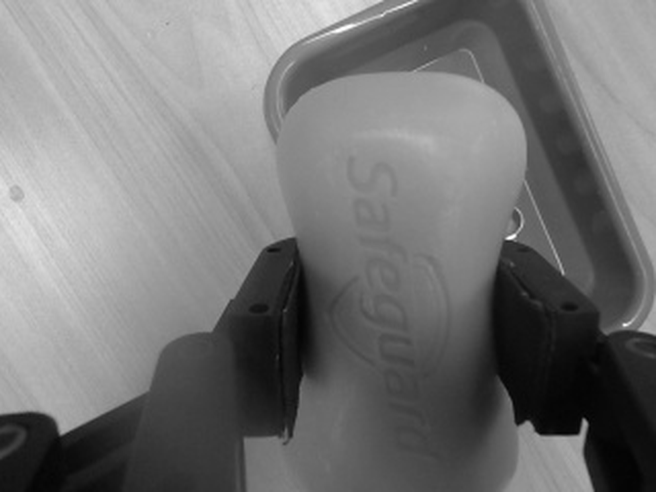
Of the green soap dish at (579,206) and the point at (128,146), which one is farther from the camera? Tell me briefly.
Probably the point at (128,146).
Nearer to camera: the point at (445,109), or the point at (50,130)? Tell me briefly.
the point at (445,109)
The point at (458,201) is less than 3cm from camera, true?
No.
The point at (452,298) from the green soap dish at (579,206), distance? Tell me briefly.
Looks like 10.6cm.
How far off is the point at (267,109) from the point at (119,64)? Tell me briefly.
Around 7.9cm.
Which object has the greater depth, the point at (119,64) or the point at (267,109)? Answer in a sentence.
The point at (119,64) is further.
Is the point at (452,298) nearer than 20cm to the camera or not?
Yes.
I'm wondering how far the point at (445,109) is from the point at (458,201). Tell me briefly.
Around 1.4cm.
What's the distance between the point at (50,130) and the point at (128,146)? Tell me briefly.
Just about 3.3cm.
